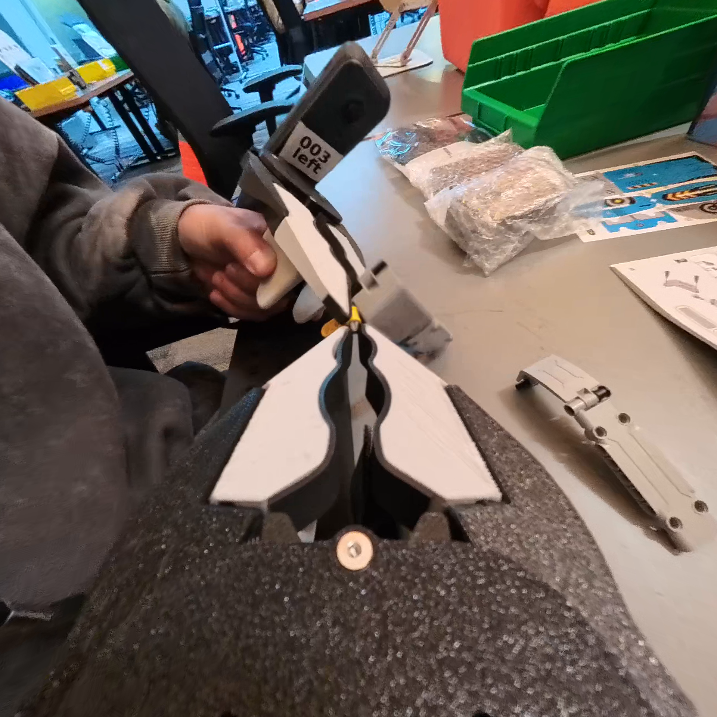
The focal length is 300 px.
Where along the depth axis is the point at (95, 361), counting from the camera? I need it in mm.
231 mm

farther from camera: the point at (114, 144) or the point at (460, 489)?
the point at (114, 144)

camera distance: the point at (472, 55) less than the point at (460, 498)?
nope

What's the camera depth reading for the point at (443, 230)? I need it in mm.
328 mm

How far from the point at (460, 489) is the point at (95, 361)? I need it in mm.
279 mm

